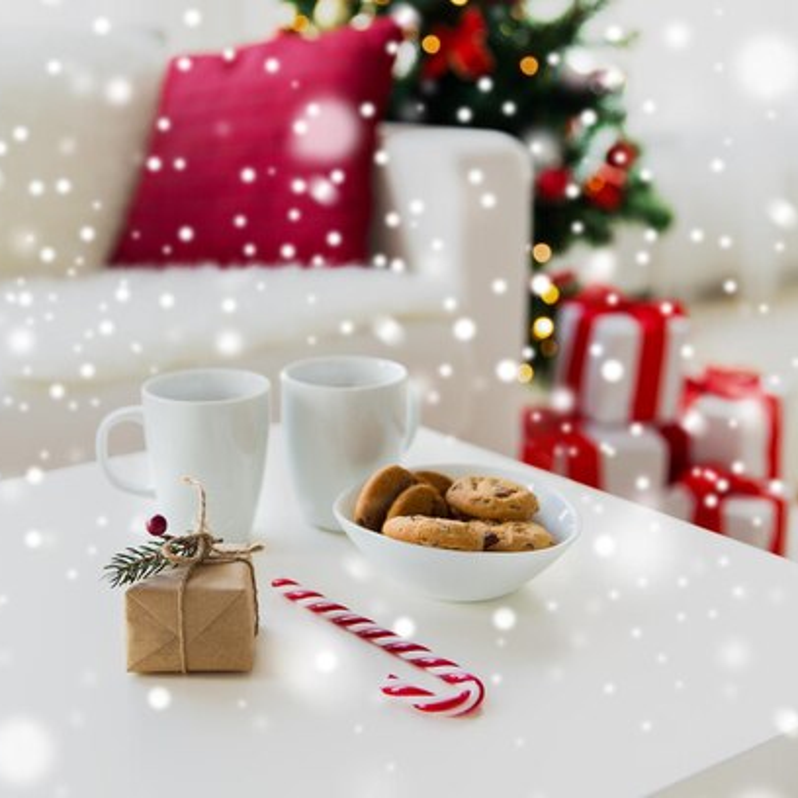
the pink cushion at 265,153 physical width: 0.45 metres
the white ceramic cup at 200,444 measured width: 0.12 metres
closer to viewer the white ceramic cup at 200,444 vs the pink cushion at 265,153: the white ceramic cup
